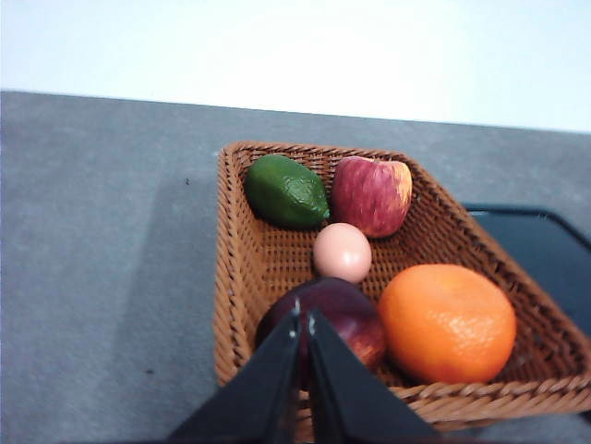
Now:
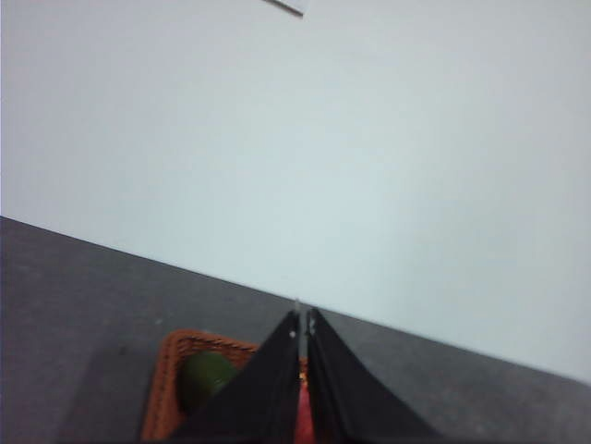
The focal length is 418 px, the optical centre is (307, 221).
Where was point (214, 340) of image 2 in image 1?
[271, 147]
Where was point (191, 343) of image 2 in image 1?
[249, 153]
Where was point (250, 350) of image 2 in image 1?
[313, 150]
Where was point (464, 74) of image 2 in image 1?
out of view
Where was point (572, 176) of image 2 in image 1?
out of view
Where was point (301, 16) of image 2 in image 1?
out of view
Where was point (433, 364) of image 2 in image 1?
[516, 149]
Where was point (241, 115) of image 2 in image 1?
out of view
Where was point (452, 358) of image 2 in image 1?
[536, 141]
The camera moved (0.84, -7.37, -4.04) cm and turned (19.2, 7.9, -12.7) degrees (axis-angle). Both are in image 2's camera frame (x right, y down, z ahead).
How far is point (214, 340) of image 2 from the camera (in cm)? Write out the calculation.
In image 1: (271, 147)
Lens distortion: small
With the camera's turn undone = (271, 147) rotated by (-19.2, -7.9, 12.7) degrees = (214, 275)
Parallax in y = 275 - 340 = -65 px
Pixels from centre = 275 - 221 = 54 px
Depth = (focal length × move down - pixels from centre × move ahead) / parallax = (418 × (-7.37) - 54 × (-4.04)) / (-65) = (-3080.66 - (-218.16)) / (-65) = -2862.5 / (-65) = 44.0 cm
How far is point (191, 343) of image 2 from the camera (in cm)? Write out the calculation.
In image 1: (249, 153)
Lens distortion: small
With the camera's turn undone = (249, 153) rotated by (-19.2, -7.9, 12.7) degrees = (190, 275)
Parallax in y = 275 - 343 = -68 px
Pixels from centre = 275 - 221 = 54 px
Depth = (focal length × move down - pixels from centre × move ahead) / parallax = (418 × (-7.37) - 54 × (-4.04)) / (-68) = (-3080.66 - (-218.16)) / (-68) = -2862.5 / (-68) = 42.1 cm
